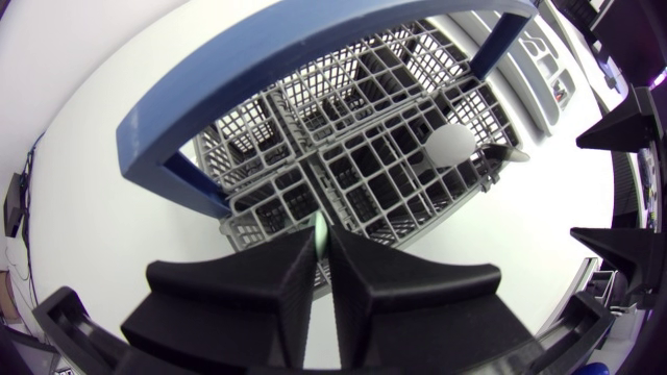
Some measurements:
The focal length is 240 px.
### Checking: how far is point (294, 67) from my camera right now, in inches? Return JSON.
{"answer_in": 1.9}

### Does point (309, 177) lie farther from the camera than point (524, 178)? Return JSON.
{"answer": false}

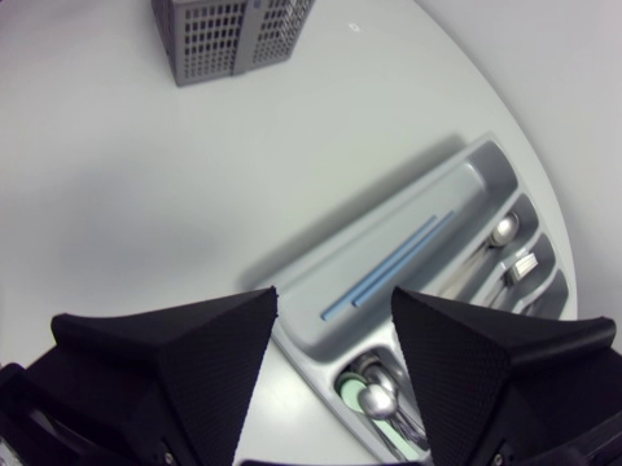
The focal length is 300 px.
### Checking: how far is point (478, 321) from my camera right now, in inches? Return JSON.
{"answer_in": 2.4}

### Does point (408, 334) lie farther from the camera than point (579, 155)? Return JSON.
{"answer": false}

